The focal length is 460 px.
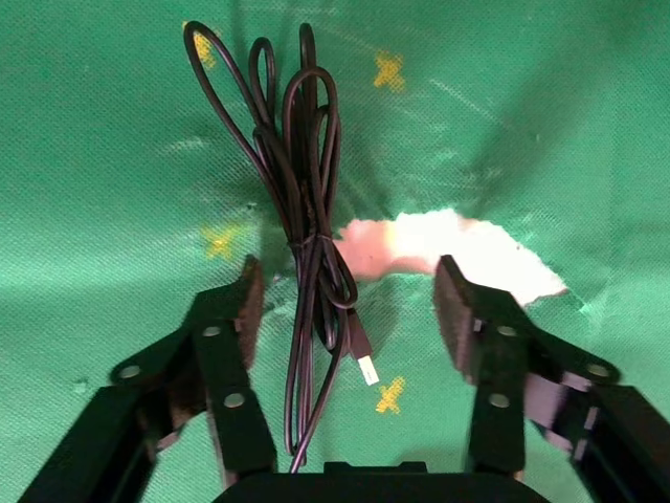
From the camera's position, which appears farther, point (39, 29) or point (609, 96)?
point (609, 96)

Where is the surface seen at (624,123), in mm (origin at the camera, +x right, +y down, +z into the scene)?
(117, -52, 188)

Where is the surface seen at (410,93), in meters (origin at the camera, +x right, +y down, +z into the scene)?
(0.028, -0.059, 0.171)

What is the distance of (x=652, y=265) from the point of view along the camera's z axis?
199mm

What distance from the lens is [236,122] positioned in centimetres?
16.1

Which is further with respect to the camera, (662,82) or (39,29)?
(662,82)

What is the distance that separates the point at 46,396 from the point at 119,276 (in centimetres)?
5.3

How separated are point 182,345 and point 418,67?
0.129 meters

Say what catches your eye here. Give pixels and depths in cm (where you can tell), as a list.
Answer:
- USB plug (363, 362): 17.8 cm
- thin black cable (300, 189)

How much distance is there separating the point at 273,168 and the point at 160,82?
49mm

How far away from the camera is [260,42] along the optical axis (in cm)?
15.4

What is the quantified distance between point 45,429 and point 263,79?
0.151 m

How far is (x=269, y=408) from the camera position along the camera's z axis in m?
0.177

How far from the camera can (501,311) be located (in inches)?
4.96

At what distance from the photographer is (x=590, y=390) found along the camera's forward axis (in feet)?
0.324

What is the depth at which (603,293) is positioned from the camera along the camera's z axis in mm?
196

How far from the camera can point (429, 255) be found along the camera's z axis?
0.181 m
